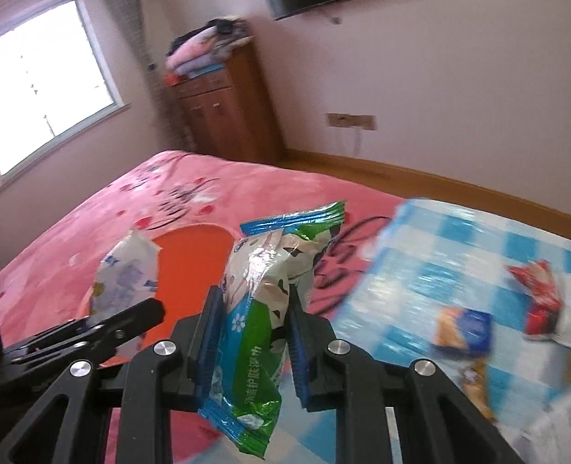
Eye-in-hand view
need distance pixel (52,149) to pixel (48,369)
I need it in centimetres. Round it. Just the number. 263
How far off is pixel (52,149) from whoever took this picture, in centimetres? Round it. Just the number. 175
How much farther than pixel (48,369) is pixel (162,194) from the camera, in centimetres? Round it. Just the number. 97
